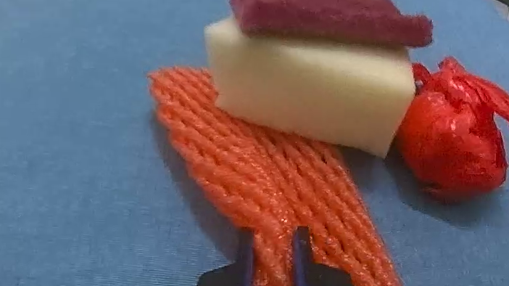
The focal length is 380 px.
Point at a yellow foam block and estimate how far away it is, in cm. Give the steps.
Pixel: (350, 95)
Opposite edges: (210, 69), (408, 105)
Apparent size = √((408 - 210)² + (105 - 69)²) = 201 px
Physical size ≈ 8.0 cm
Depth = focal length · physical size / apparent size = 380 · 8.0 / 201 = 15.1 cm
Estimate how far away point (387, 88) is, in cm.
14.0
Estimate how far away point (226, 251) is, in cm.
13.4
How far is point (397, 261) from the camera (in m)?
0.137
